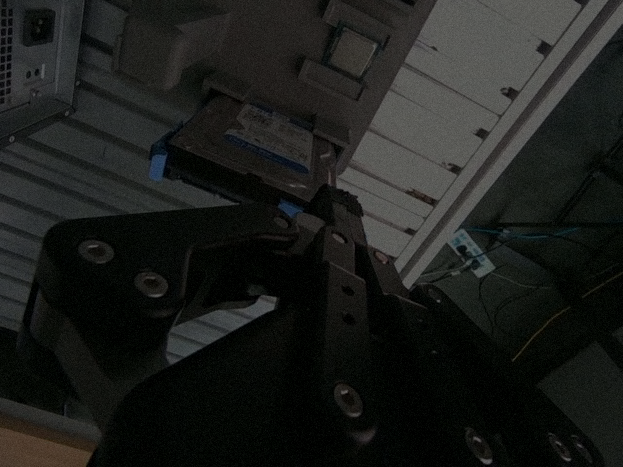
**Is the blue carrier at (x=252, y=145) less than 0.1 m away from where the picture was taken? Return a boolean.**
false

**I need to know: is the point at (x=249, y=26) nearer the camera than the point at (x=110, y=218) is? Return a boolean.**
false

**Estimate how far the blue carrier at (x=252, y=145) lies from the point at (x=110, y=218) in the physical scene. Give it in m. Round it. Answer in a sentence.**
The real-world distance between the point at (x=110, y=218) and the blue carrier at (x=252, y=145) is approximately 0.18 m.

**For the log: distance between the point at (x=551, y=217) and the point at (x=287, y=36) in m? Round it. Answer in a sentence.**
The point at (x=551, y=217) and the point at (x=287, y=36) sit about 1.32 m from each other.

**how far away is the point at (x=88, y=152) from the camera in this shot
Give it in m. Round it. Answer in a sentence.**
The distance between the lens and the point at (x=88, y=152) is 0.38 m.

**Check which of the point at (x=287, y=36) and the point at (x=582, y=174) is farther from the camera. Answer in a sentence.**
Ranking the point at (x=287, y=36) and the point at (x=582, y=174) by depth, the farther comes out as the point at (x=582, y=174).

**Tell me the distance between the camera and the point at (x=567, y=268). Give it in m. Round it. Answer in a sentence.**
Seen from the camera, the point at (x=567, y=268) lies at a depth of 1.39 m.

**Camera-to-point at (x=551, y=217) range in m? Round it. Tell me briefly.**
The point at (x=551, y=217) is at a depth of 1.32 m.

